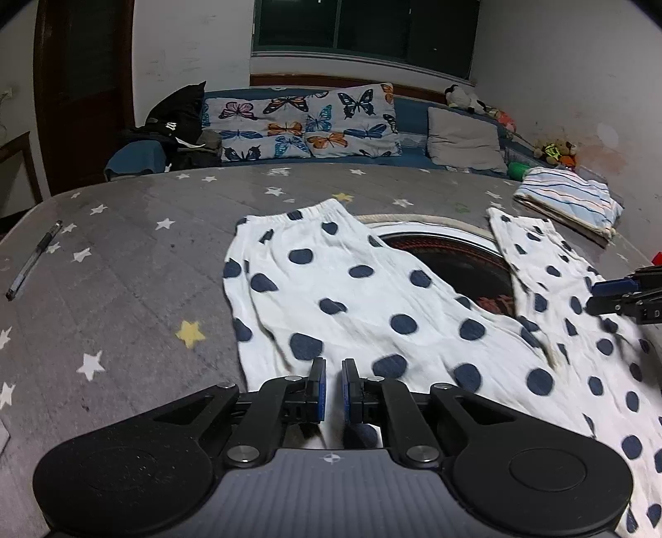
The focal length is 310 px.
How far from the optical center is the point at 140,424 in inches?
2.41

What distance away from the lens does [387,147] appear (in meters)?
1.728

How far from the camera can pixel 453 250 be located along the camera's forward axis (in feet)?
1.016

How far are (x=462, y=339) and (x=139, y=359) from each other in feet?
0.718

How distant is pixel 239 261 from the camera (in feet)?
0.781

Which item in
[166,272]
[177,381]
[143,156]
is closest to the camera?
[177,381]

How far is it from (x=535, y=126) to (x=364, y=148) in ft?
4.917

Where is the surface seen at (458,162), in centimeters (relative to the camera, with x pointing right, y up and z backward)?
(81.3, 82.8, -179.4)

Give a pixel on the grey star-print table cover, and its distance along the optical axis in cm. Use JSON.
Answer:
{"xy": [125, 269], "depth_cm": 23.5}

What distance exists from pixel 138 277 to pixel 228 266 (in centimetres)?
8.7

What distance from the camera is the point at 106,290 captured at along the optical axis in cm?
21.2

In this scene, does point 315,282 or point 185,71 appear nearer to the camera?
point 315,282

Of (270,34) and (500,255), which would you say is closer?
(500,255)

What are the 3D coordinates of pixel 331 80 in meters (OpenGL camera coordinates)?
(-0.024, 1.573, -1.951)

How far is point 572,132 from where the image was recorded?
1.479 m

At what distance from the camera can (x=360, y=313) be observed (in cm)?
21.8

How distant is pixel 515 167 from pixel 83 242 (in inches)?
86.76

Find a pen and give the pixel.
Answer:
[33,260]

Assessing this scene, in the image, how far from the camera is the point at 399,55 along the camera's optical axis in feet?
7.170
